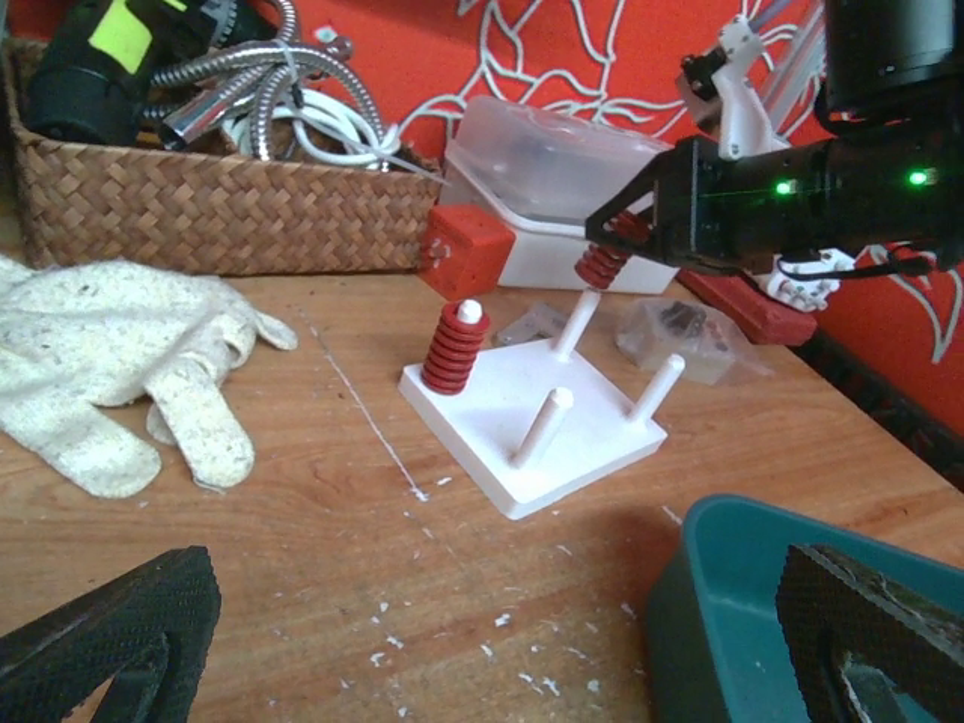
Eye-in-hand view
nearest to tool tip (the wicker basket seen at 213,211 vs the teal tray seen at 720,666): the teal tray
remaining gripper advance to the large red spring seen at 463,323: 9.8 inches
the large red spring seen at 463,323 left/right of gripper: left
